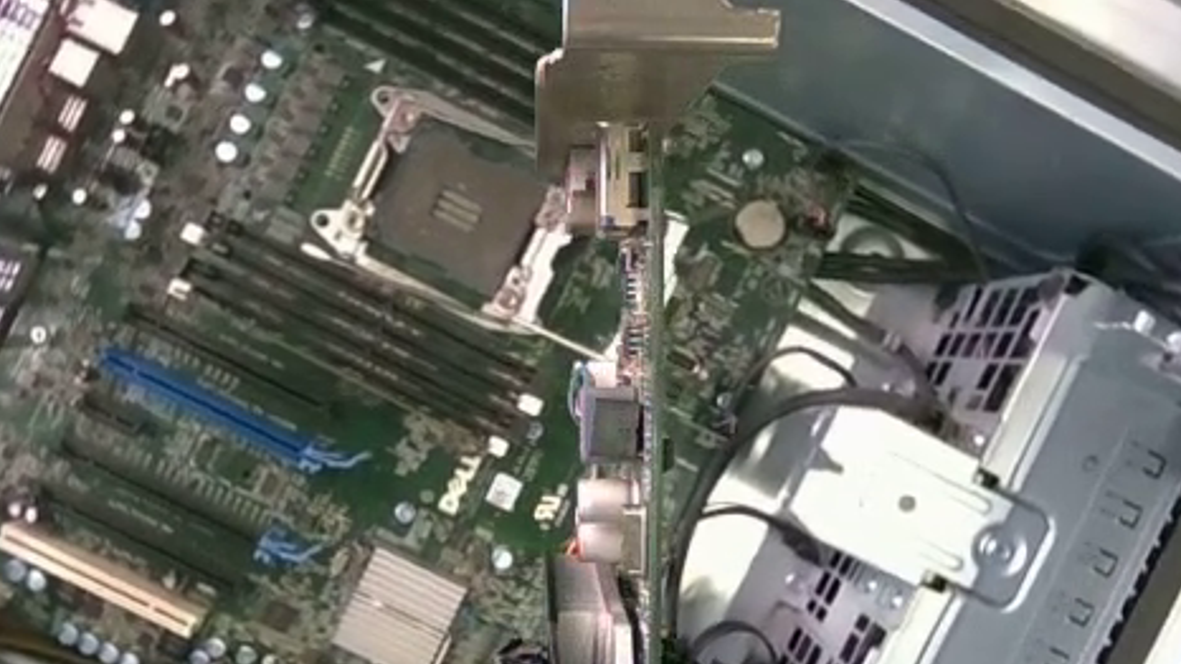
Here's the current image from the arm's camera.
**Question:** Judging by the image, how wide do you think the silver bracket at pixel <890, 495> is?
**Answer:** It measures about 1.9 inches.

**Question:** Measure longest side of the silver bracket at pixel <890, 495>.
**Answer:** close to 3.3 inches

**Question:** Which one is closer up, the silver bracket at pixel <890, 495> or the motherboard at pixel <264, 457>?
**Answer:** The silver bracket is nearer the lens.

